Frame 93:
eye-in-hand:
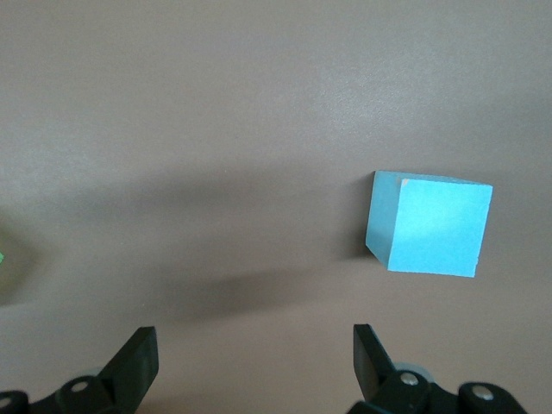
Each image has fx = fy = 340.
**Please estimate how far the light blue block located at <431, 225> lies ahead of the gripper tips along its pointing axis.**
Roughly 2.0 inches

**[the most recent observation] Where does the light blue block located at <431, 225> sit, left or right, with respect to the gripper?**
Right

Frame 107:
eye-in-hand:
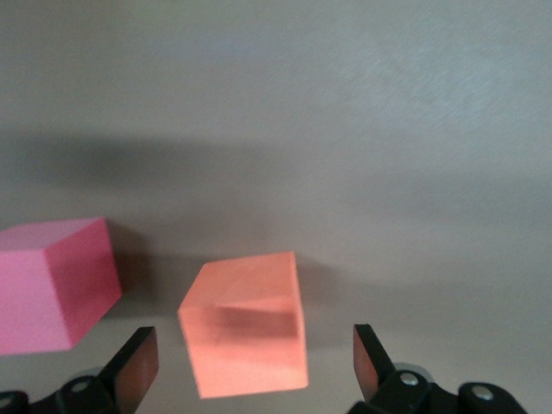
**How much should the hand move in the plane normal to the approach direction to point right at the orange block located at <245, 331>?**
0.2 inches left, 0.2 inches down

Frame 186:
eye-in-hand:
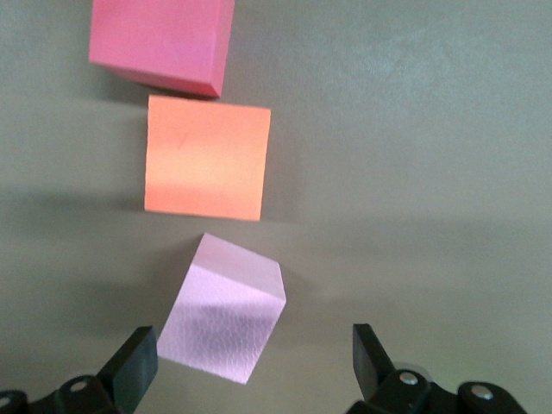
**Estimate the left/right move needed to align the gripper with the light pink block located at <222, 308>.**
0.8 inches left

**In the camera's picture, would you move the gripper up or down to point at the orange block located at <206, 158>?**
Up

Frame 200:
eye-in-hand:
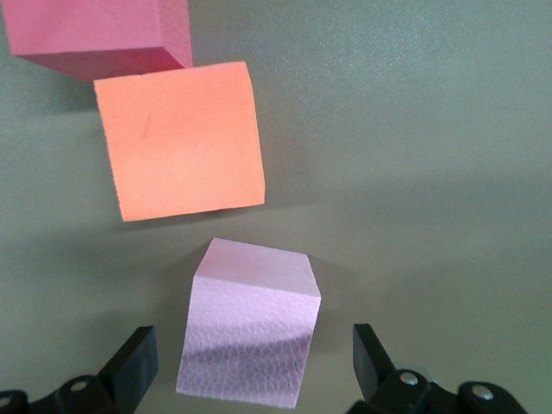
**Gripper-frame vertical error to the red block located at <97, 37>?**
5.1 inches up

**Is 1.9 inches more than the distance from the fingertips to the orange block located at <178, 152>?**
No

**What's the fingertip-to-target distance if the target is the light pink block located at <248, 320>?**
Roughly 0.6 inches

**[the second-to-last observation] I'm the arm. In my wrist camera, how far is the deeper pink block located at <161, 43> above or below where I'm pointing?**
5.5 inches up

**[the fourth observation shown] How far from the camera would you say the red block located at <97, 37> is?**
Roughly 5.2 inches

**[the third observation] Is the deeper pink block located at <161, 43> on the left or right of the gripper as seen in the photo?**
Left

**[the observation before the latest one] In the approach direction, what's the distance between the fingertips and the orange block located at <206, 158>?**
Roughly 0.8 inches

